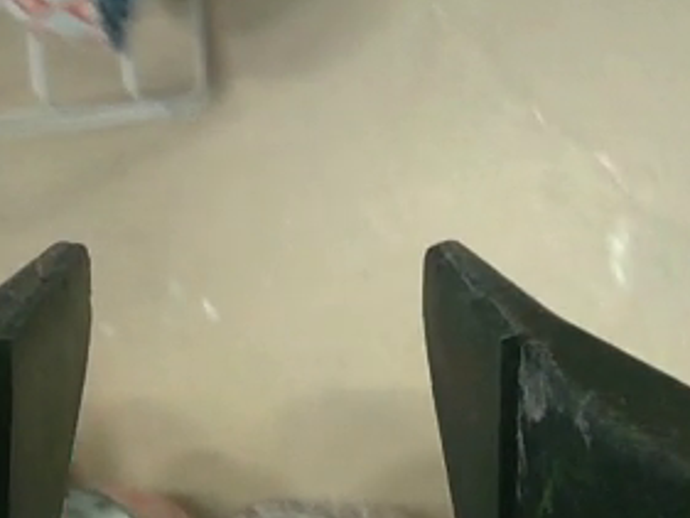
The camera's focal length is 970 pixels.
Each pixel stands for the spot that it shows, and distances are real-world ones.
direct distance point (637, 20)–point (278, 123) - 15.0 cm
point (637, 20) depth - 30.6 cm
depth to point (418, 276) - 36.8 cm
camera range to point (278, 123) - 39.4 cm
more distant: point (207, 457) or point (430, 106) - point (207, 457)
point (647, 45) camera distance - 30.6 cm
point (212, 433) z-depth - 44.3 cm
